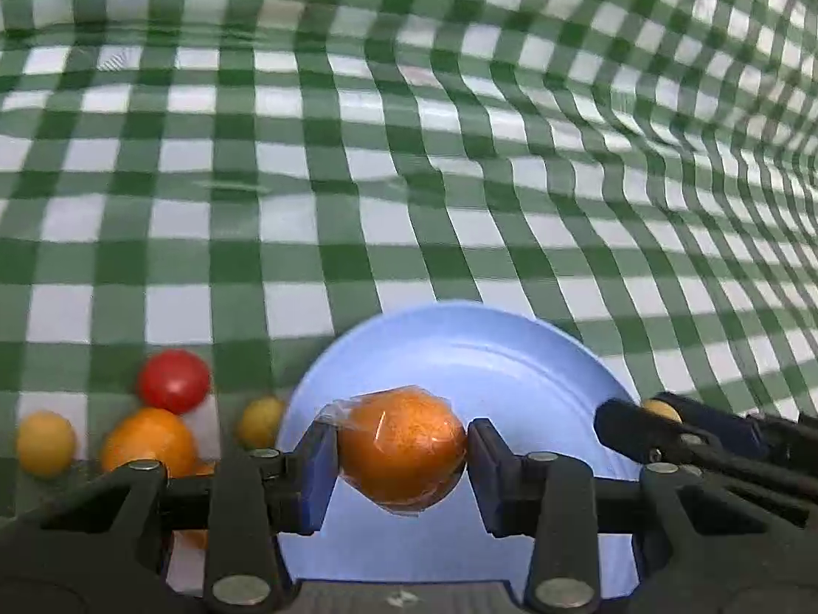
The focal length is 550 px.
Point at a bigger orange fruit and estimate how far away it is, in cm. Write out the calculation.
Location: (402, 443)
Edge pixels: (402, 388), (402, 511)
Size in pixels = 511 - 388 = 123 px
Physical size ~ 3.2 cm
Distance = focal length * physical size / size in pixels = 550 * 3.2 / 123 = 14.3 cm
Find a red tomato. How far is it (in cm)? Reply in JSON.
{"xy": [176, 379], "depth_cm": 21.7}
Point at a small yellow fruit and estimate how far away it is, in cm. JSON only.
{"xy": [45, 443], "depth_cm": 17.8}
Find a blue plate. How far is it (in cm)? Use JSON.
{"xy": [508, 370], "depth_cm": 28.8}
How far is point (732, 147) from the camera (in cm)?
62.2
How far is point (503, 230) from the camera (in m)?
0.36
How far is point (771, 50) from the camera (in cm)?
53.2
